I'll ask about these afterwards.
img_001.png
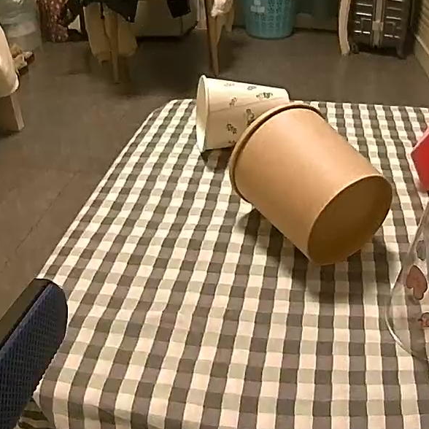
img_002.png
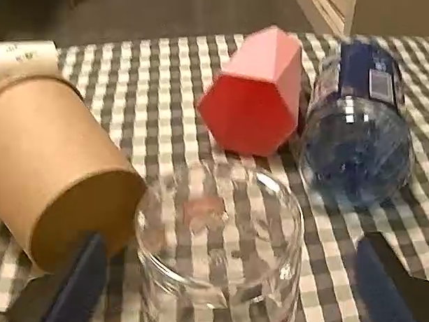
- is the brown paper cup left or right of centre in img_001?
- Right
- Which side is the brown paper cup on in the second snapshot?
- Left
